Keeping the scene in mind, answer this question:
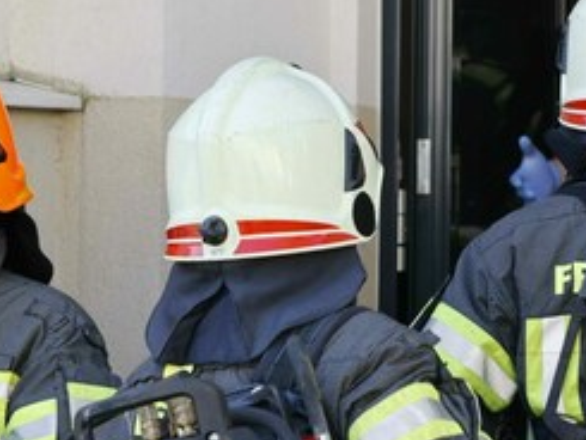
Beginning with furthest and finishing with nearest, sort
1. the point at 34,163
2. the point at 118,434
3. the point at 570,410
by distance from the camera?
1. the point at 34,163
2. the point at 570,410
3. the point at 118,434

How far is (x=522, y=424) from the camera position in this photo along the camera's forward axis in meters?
4.94

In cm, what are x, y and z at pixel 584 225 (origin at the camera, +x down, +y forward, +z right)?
(1, 476, 52)

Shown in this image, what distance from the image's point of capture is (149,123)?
6012mm

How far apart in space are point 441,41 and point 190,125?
2575 mm

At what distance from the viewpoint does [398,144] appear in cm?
677

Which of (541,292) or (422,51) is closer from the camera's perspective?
(541,292)

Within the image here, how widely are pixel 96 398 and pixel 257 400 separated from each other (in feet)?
2.17

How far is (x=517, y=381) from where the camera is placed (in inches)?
189

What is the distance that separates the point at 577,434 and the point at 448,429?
2.17 ft

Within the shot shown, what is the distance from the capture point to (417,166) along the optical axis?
688 cm

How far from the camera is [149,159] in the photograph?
601 centimetres

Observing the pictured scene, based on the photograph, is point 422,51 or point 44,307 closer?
point 44,307

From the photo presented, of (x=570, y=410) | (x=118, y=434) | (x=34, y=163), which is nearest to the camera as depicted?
(x=118, y=434)

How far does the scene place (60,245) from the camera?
6.08 metres

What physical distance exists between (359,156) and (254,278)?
0.88 feet

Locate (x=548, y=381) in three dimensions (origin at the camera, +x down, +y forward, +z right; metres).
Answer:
(0.28, 4.72, 0.45)

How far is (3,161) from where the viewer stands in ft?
15.7

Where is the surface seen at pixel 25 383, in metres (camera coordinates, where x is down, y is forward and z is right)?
(0.29, 4.65, -0.47)

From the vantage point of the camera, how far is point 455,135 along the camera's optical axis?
7054 millimetres

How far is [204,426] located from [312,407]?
0.21m

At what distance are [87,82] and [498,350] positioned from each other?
1.65 metres

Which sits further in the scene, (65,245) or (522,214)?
(65,245)
